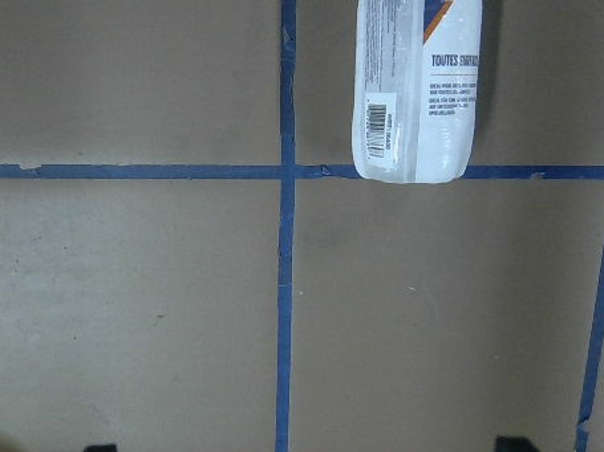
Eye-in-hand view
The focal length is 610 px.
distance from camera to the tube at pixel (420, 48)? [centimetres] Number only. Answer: 35.5
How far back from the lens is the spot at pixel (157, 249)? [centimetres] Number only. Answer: 44.4
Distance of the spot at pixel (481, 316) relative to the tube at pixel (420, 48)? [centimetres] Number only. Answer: 21.8
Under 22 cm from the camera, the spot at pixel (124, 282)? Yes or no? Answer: no
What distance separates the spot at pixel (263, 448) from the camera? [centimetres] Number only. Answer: 48.7
